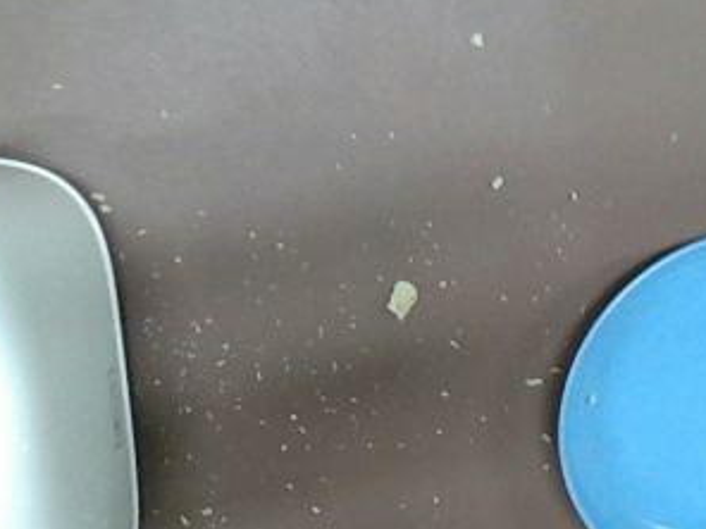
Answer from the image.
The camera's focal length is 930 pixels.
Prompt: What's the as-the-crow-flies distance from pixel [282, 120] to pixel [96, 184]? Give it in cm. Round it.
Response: 10 cm.

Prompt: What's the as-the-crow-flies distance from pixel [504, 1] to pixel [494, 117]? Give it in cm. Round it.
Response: 5 cm.

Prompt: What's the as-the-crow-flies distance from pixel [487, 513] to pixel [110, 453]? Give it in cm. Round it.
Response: 21 cm.

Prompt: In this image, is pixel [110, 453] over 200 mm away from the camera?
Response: Yep.

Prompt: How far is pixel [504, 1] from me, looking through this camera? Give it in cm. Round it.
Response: 45 cm.

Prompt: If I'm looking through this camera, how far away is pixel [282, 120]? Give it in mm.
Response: 452 mm.

